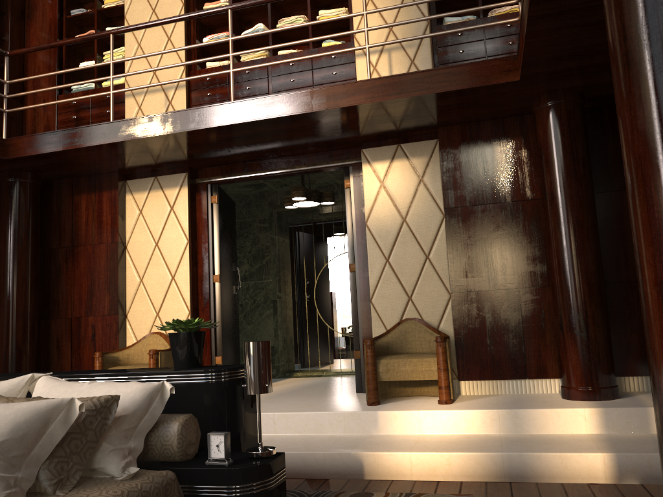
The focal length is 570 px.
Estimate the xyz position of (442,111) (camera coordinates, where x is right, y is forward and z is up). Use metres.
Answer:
(0.76, 3.91, 0.93)

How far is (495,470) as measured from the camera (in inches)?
111

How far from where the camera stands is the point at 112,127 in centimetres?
419

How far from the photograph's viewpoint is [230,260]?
17.3 ft

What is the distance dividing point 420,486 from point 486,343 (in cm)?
140

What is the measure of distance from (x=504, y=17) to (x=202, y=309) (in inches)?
130

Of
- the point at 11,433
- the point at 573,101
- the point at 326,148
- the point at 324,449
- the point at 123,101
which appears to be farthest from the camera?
the point at 123,101

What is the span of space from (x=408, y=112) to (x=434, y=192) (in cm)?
67

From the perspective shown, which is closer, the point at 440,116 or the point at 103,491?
the point at 103,491

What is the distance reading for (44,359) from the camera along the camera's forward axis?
4877 mm

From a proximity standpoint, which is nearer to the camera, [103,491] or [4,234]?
[103,491]

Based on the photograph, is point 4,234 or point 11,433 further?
point 4,234

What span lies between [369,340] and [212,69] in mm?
2775

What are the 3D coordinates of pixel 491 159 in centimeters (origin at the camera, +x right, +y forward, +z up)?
(114, 409, 63)

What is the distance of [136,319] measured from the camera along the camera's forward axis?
15.7 feet

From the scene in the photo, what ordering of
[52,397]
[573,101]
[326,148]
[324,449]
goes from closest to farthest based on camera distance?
[52,397], [324,449], [573,101], [326,148]

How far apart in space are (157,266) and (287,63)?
201cm

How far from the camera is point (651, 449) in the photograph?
2721 mm

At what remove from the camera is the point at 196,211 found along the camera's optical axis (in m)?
4.91

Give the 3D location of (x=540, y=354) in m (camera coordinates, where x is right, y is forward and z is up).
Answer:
(1.40, 3.85, -0.71)

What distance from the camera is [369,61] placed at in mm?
3768

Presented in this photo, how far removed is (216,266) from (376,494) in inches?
104

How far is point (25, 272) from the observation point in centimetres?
468
